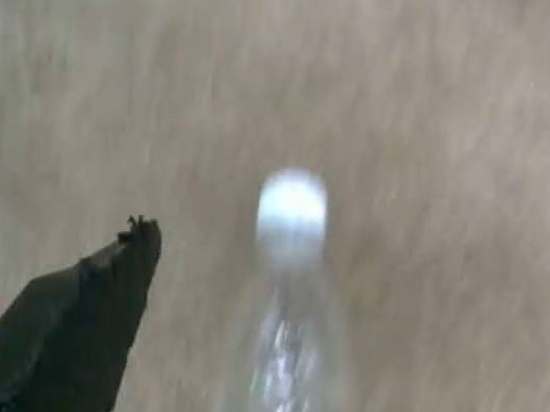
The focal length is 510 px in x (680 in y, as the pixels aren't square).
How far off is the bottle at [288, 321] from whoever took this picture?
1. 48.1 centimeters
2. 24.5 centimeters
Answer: 2.
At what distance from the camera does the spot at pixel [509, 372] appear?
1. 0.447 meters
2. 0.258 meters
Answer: 2.
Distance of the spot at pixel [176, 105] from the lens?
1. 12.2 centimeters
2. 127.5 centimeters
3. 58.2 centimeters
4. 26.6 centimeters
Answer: 4.
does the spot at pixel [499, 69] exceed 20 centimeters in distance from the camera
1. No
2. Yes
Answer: 2.
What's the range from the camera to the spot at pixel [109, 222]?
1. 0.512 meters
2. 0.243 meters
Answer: 2.
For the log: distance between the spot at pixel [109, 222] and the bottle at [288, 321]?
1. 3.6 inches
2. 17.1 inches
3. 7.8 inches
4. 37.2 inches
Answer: 1.
